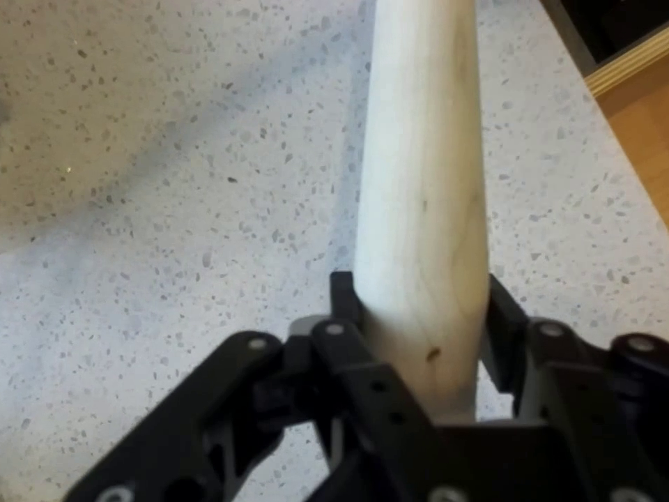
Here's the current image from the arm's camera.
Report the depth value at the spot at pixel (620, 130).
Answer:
0.360 meters.
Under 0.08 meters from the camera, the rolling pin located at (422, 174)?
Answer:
No.
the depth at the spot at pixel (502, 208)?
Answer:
0.217 meters.
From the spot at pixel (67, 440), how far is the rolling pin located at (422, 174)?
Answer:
0.196 meters.
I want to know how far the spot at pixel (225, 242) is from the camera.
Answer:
0.219 meters.
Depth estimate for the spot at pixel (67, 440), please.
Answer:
0.227 meters.
